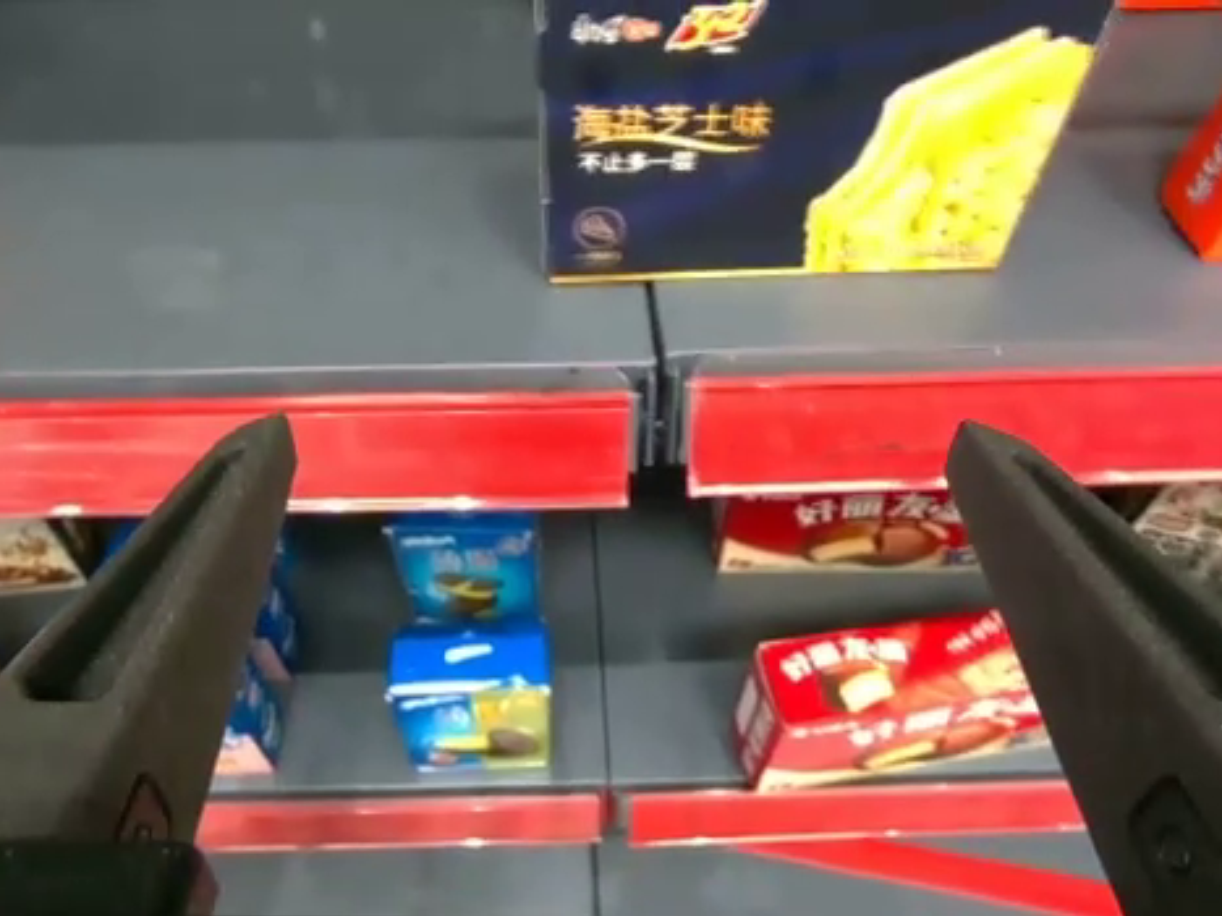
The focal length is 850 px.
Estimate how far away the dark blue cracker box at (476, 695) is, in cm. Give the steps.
Actual size ≈ 9.6 cm
Edge pixels: (388, 698), (548, 694)
Size in pixels = √((548 - 388)² + (698 - 694)²) = 160 px
Distance from the camera = focal length × actual size / size in pixels = 850 × 9.6 / 160 = 51.0 cm
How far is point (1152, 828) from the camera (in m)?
0.080
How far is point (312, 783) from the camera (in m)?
0.590
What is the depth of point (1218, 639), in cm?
8.3
